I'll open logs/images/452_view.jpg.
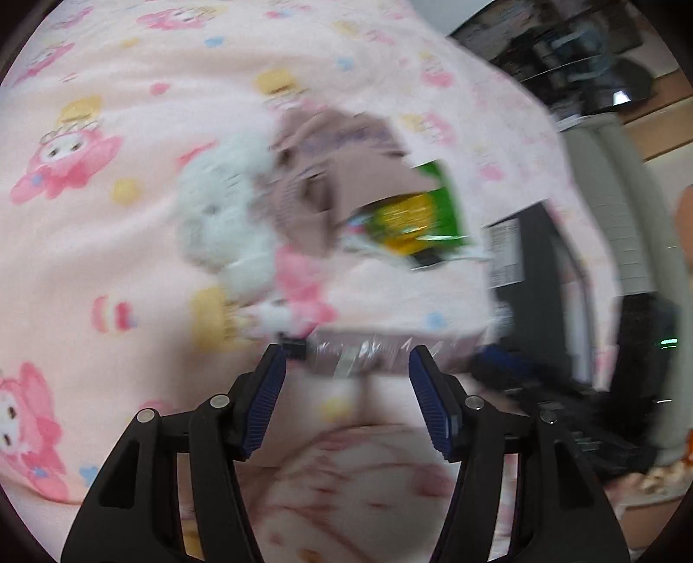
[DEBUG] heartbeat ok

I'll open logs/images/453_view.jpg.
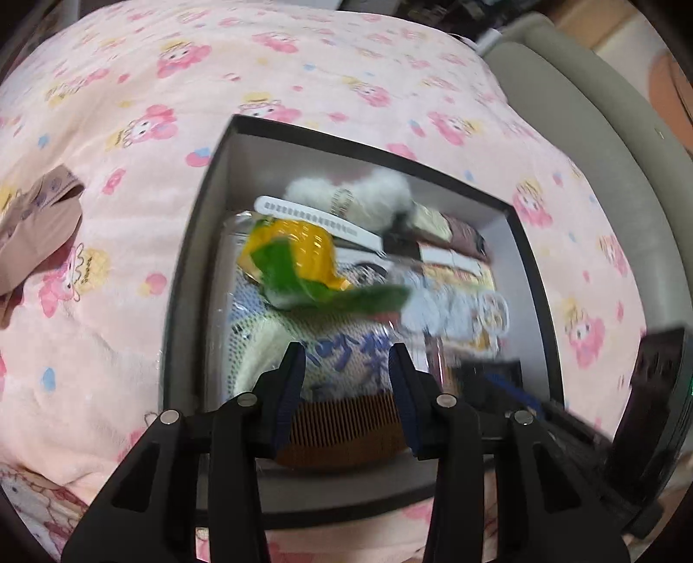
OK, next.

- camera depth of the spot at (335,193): 0.199 meters
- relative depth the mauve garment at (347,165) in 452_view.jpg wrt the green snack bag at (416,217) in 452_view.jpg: -0.040 meters
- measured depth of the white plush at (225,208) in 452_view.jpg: 0.119 meters
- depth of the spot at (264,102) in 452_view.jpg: 0.179 meters
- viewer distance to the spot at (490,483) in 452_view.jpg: 0.042 meters
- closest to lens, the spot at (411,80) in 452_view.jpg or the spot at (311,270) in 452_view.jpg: the spot at (311,270) in 452_view.jpg
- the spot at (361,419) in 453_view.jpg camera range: 0.164 meters
